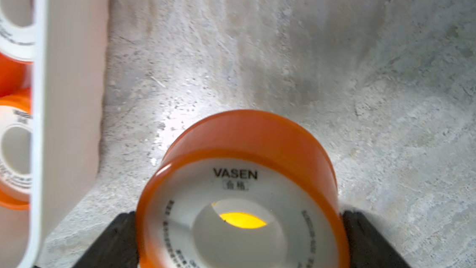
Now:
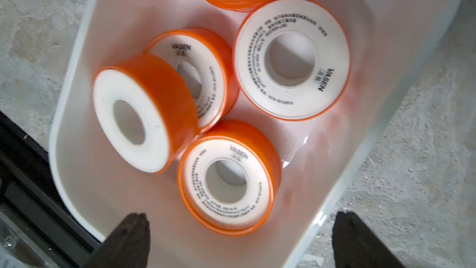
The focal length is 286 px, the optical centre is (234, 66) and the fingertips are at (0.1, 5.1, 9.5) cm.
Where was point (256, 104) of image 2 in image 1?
[9, 56]
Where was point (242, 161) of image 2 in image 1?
[27, 123]
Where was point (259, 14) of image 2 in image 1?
out of view
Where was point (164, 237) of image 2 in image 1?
out of view
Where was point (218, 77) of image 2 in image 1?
out of view
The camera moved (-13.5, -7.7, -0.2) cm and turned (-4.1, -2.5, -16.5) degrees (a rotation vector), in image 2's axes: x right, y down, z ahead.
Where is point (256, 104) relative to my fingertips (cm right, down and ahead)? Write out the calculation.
In image 1: (9, 56)
Lens distortion: small
With the camera's turn undone = (9, 56) rotated by (4.1, 2.5, 16.5) degrees = (40, -24)
Parallax in x = 40 - 256 = -216 px
Pixels from centre = 40 - 234 = -194 px
Depth = (focal length · move right - pixels from centre · move ahead) / parallax = (286 · (-13.5) - (-194) · (-0.2)) / (-216) = (-3861 - 38.8) / (-216) = -3899.8 / (-216) = 18.1 cm
Right of the camera ≈ 1.4 cm
Down from the camera ≈ 2.2 cm
From the fingertips = (right, down, depth) - fingertips = (1.4, 2.2, 18.1) - (0.1, 5.1, 9.5) = (1.3, -2.9, 8.6) cm
Would the fingertips close on that exact spot? no
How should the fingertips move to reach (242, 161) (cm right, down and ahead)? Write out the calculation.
In image 1: (27, 123)
Lens distortion: small
With the camera's turn undone = (27, 123) rotated by (4.1, 2.5, 16.5) degrees = (42, 44)
Parallax in x = 42 - 242 = -200 px
Pixels from centre = 42 - 234 = -192 px
Depth = (focal length · move right - pixels from centre · move ahead) / parallax = (286 · (-13.5) - (-192) · (-0.2)) / (-200) = (-3861 - 38.4) / (-200) = -3899.4 / (-200) = 19.5 cm
Right of the camera ≈ 0.5 cm
Down from the camera ≈ 6.0 cm
From the fingertips = (right, down, depth) - fingertips = (0.5, 6.0, 19.5) - (0.1, 5.1, 9.5) = (0.4, 0.9, 10.0) cm
Would the fingertips close on that exact spot? no
